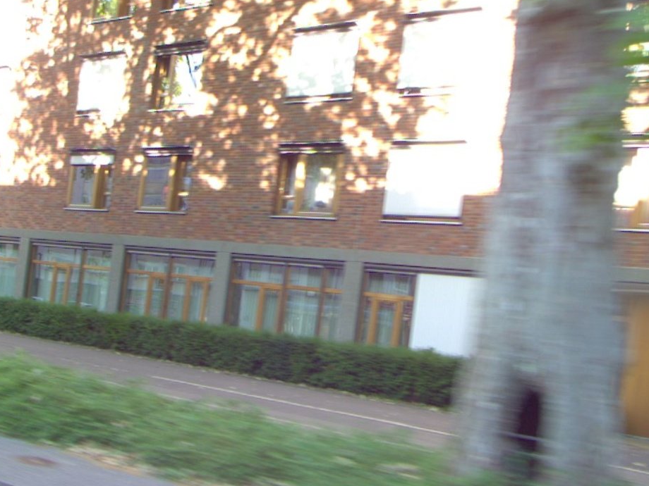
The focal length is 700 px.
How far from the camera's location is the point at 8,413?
19.1 ft

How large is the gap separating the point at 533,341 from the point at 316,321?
553 inches

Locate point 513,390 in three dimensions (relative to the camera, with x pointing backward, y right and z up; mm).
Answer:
(-4327, 1175, -888)

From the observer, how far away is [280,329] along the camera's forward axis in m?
18.6

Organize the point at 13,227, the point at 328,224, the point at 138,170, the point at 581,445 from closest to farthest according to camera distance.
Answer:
the point at 581,445, the point at 328,224, the point at 138,170, the point at 13,227

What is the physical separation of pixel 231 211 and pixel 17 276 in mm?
9146

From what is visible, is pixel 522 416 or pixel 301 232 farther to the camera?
pixel 301 232

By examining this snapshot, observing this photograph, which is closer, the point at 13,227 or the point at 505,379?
the point at 505,379

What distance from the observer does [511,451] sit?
169 inches

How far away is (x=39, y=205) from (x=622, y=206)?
22.4 m

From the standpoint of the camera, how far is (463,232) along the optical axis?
16.6 meters

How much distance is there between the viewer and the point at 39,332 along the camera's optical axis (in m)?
20.3

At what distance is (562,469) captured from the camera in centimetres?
406

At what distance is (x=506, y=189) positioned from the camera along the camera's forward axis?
186 inches

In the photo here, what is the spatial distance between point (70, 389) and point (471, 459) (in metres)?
4.14

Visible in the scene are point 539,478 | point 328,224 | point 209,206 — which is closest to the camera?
point 539,478

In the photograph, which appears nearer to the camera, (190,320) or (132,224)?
(190,320)

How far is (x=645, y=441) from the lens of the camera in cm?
1374

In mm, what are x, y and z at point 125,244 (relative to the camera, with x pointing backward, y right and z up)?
(-21585, -6227, -44)

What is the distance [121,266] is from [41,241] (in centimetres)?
392

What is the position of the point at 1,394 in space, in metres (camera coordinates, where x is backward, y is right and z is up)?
(-6.17, -2.98, -1.33)

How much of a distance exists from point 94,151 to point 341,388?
1219cm

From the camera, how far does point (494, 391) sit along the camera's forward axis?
429 centimetres
